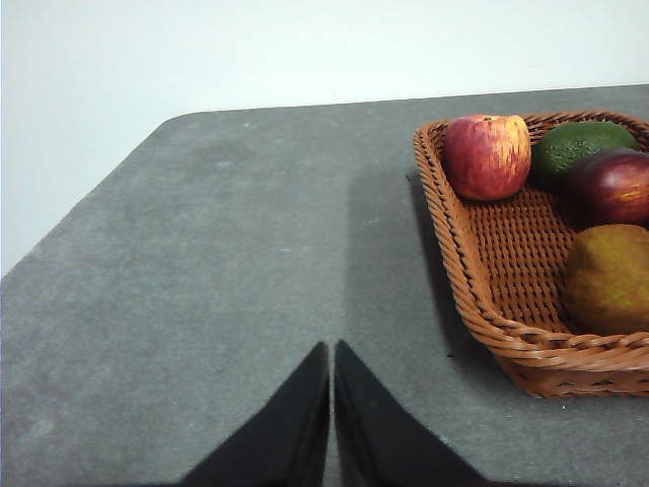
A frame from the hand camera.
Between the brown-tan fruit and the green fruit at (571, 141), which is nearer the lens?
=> The brown-tan fruit.
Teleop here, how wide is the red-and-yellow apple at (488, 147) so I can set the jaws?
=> 67 mm.
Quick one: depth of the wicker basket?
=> 339 mm.
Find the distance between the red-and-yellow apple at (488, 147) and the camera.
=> 358 mm.
